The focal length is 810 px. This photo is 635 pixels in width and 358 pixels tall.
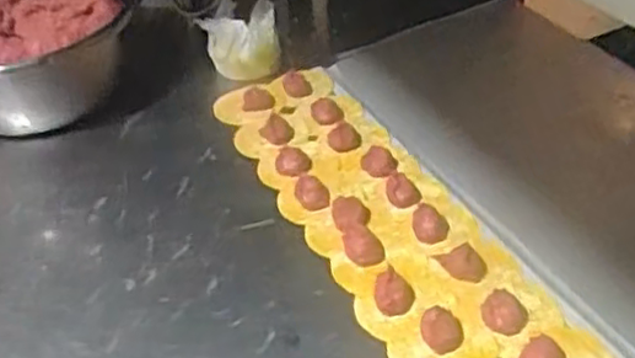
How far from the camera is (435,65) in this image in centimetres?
116.9

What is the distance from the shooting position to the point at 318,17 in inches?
39.75

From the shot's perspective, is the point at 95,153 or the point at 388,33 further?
the point at 388,33

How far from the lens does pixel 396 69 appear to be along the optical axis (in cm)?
115.7

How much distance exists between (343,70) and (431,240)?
34.5 cm

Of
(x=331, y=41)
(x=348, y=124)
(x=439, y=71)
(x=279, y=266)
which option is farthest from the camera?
(x=439, y=71)

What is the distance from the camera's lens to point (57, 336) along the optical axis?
2.386 feet

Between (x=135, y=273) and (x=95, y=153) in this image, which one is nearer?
(x=135, y=273)

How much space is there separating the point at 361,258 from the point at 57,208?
1.142 feet

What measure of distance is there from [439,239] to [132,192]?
34.6 centimetres

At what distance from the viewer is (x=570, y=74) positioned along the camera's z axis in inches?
45.69

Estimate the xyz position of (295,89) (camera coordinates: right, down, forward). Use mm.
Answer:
(-26, -106, 952)

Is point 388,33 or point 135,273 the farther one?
point 388,33

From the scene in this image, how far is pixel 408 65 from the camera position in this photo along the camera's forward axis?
1.155 m

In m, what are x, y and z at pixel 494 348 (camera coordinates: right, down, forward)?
(0.144, 0.138, 0.675)

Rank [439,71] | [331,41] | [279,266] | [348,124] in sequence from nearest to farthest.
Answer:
[279,266] → [348,124] → [331,41] → [439,71]

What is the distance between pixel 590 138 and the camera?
115.6cm

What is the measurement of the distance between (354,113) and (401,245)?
0.684ft

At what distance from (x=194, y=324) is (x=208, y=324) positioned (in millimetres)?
13

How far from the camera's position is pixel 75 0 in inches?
37.75

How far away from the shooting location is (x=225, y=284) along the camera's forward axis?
2.462 feet

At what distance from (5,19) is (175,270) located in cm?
40.1

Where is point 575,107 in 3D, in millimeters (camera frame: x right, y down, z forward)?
(365, -101, 1159)
